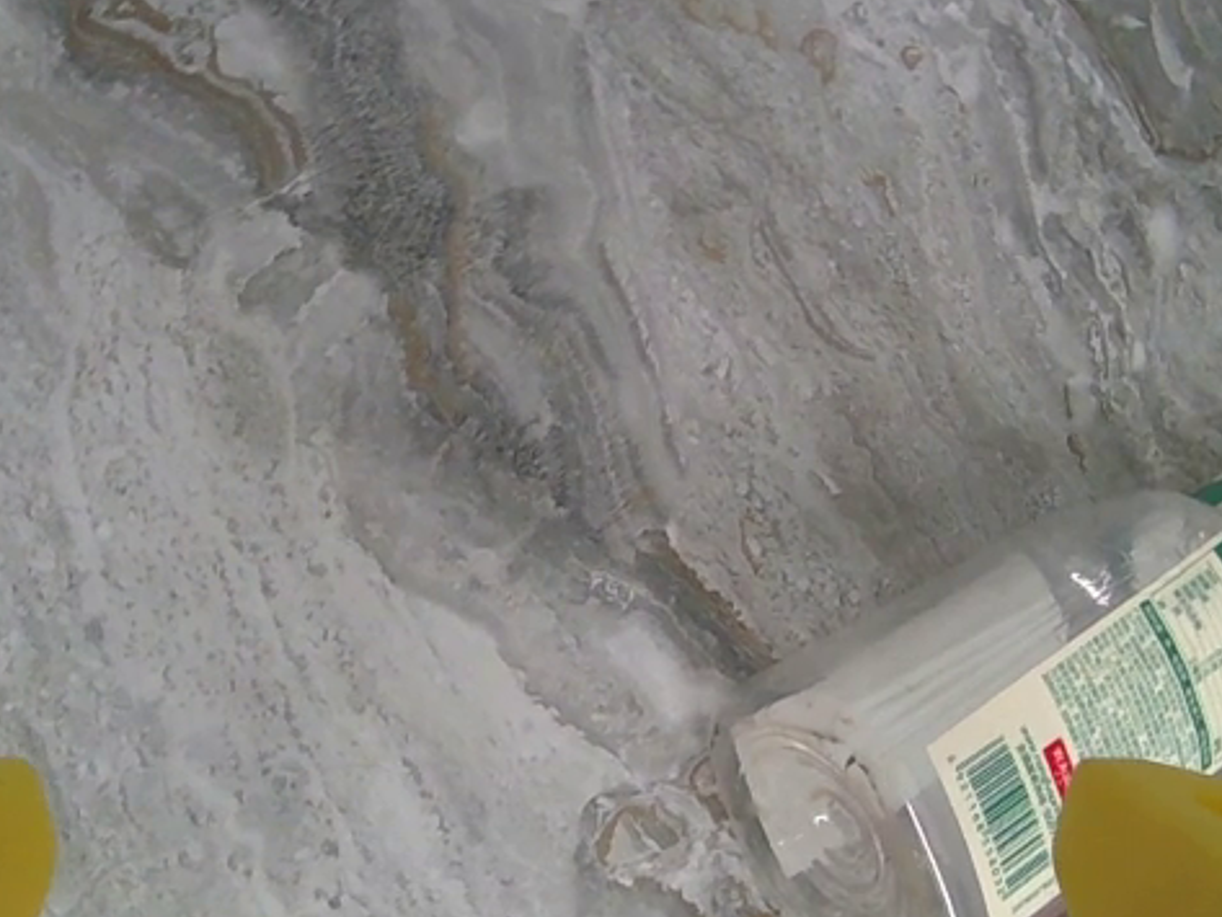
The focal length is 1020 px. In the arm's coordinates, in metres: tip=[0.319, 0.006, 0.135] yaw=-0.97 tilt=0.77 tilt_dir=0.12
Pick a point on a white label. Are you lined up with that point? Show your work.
White label: at (1029, 719)
Going straight down, the gripper lands at: (300, 733)
Offset right in the picture: about 0.123 m
Offset up in the picture: about 0.004 m
Picture right, in the arm's axes = (cos(yaw), sin(yaw)) = (cos(-0.97), sin(-0.97)) = (0.565, -0.825)
Picture up, in the arm's axes = (-sin(yaw), cos(yaw)) = (0.825, 0.565)
Move = offset right * picture right + offset up * picture up = 0.123 * (0.565, -0.825) + 0.004 * (0.825, 0.565) = (0.073, -0.099) m
Target = tip + move = (0.319, 0.006) + (0.073, -0.099) = (0.392, -0.093) m
Length of the move = sqrt(0.073^2 + (-0.099)^2) = 0.123 m
Lined up (within 0.02 m)? 0.123 >= 0.02, so no
